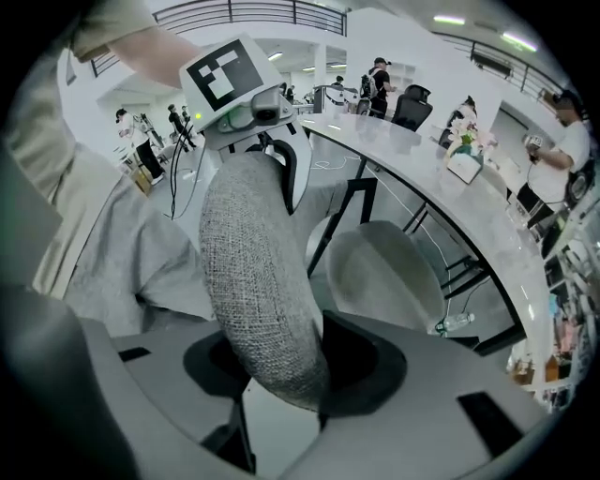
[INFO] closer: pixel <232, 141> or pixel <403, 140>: pixel <232, 141>
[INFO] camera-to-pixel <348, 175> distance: 1.547 meters
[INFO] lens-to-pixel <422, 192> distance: 0.190 meters
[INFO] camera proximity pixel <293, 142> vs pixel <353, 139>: pixel <293, 142>
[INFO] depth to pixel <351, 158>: 1.764 meters
